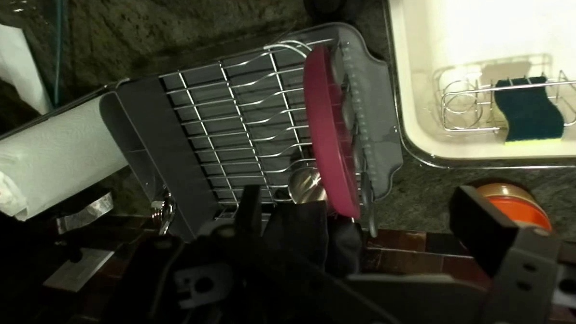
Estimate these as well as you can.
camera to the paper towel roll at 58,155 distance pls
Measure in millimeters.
582 mm
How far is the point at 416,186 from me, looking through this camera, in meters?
0.602 m
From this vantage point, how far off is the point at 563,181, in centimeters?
51.5 cm
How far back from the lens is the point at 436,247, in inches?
24.6 in
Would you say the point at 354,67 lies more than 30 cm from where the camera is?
yep
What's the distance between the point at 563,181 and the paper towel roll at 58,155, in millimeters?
781 mm
